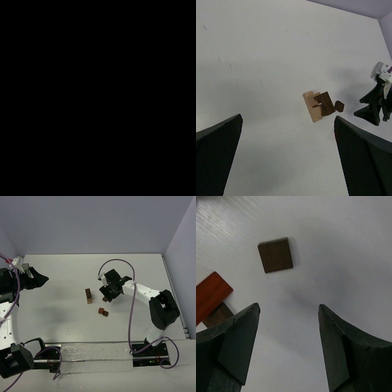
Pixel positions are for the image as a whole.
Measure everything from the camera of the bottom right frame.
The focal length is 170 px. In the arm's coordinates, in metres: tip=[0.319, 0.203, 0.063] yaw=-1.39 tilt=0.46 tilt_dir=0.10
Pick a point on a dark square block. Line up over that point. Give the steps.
Dark square block: pixel (275, 255)
Spot straight below the gripper: (288, 284)
Error right in the image ~ -0.011 m
Error up in the image ~ 0.038 m
Image right, in the arm's axes = (cos(yaw), sin(yaw)) = (cos(-1.39), sin(-1.39)) = (0.180, -0.984)
Image up, in the arm's axes = (-sin(yaw), cos(yaw)) = (0.984, 0.180)
Move = error right * image right + error up * image up = -0.011 * (0.180, -0.984) + 0.038 * (0.984, 0.180) = (0.035, 0.018) m
New position = tip + move = (0.319, 0.203) + (0.035, 0.018) = (0.354, 0.221) m
Length of the move = sqrt(0.035**2 + 0.018**2) = 0.039 m
Lined up to begin with (within 0.02 m)? 0.039 >= 0.02, so no
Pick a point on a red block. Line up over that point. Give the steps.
Red block: pixel (200, 300)
Spot straight below the gripper: (288, 284)
Error right in the image ~ -0.091 m
Error up in the image ~ -0.006 m
Image right, in the arm's axes = (cos(yaw), sin(yaw)) = (cos(-1.39), sin(-1.39)) = (0.180, -0.984)
Image up, in the arm's axes = (-sin(yaw), cos(yaw)) = (0.984, 0.180)
Move = error right * image right + error up * image up = -0.091 * (0.180, -0.984) + (-0.006) * (0.984, 0.180) = (-0.022, 0.088) m
New position = tip + move = (0.319, 0.203) + (-0.022, 0.088) = (0.297, 0.291) m
Length of the move = sqrt((-0.022)**2 + 0.088**2) = 0.091 m
Lined up to begin with (within 0.02 m)? 0.091 >= 0.02, so no
